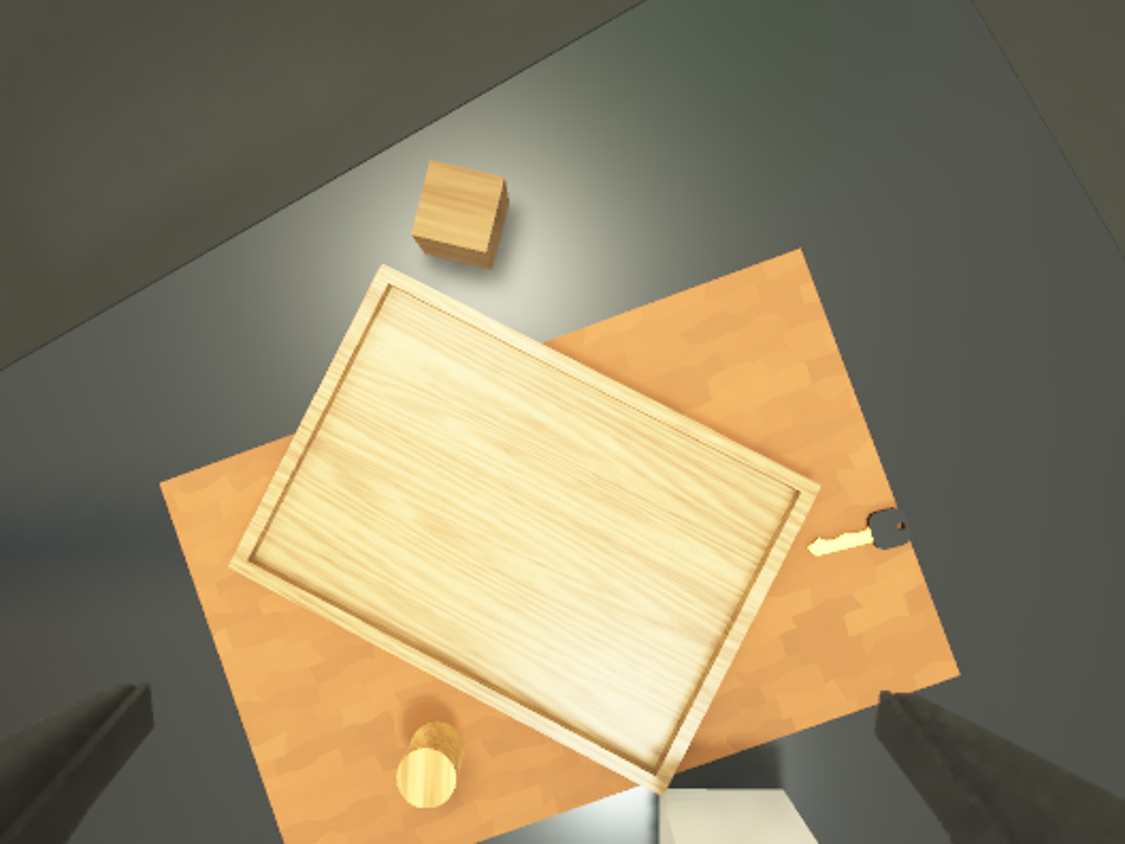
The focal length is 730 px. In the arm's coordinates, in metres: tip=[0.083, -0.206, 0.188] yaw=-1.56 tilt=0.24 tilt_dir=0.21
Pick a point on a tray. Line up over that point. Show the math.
Tray: at (525, 529)
Where the gripper would land: (544, 511)
Offset right in the picture ≈ -0.010 m
Offset up in the picture ≈ -0.009 m
Picture right, in the arm's axes = (cos(yaw), sin(yaw)) = (cos(-1.56), sin(-1.56)) = (0.011, -1.000)
Picture up, in the arm's axes = (-sin(yaw), cos(yaw)) = (1.000, 0.011)
Move = offset right × picture right + offset up × picture up = -0.010 × (0.011, -1.000) + (-0.009) × (1.000, 0.011) = (-0.009, 0.010) m
Goal = tip + move = (0.083, -0.206) + (-0.009, 0.010) = (0.074, -0.196) m
Distance to move = √((-0.009)² + 0.010²) = 0.013 m
Lined up to begin with (within 0.02 m)? 0.013 < 0.02, so yes
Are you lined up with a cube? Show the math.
Cube: at (461, 214)
Where the gripper would land: (544, 511)
Offset right in the picture ≈ -0.041 m
Offset up in the picture ≈ 0.144 m
Picture right, in the arm's axes = (cos(yaw), sin(yaw)) = (cos(-1.56), sin(-1.56)) = (0.011, -1.000)
Picture up, in the arm's axes = (-sin(yaw), cos(yaw)) = (1.000, 0.011)
Move = offset right × picture right + offset up × picture up = -0.041 × (0.011, -1.000) + 0.144 × (1.000, 0.011) = (0.144, 0.043) m
Goal = tip + move = (0.083, -0.206) + (0.144, 0.043) = (0.227, -0.163) m
Distance to move = √(0.144² + 0.043²) = 0.150 m
Lined up (within 0.02 m)? 0.150 ≥ 0.02, so no
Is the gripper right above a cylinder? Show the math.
Cylinder: at (431, 766)
Where the gripper would land: (544, 511)
Offset right in the picture ≈ -0.052 m
Offset up in the picture ≈ -0.118 m
Picture right, in the arm's axes = (cos(yaw), sin(yaw)) = (cos(-1.56), sin(-1.56)) = (0.011, -1.000)
Picture up, in the arm's axes = (-sin(yaw), cos(yaw)) = (1.000, 0.011)
Move = offset right × picture right + offset up × picture up = -0.052 × (0.011, -1.000) + (-0.118) × (1.000, 0.011) = (-0.119, 0.051) m
Goal = tip + move = (0.083, -0.206) + (-0.119, 0.051) = (-0.036, -0.155) m
Distance to move = √((-0.119)² + 0.051²) = 0.129 m
Lined up (within 0.02 m)? 0.129 ≥ 0.02, so no
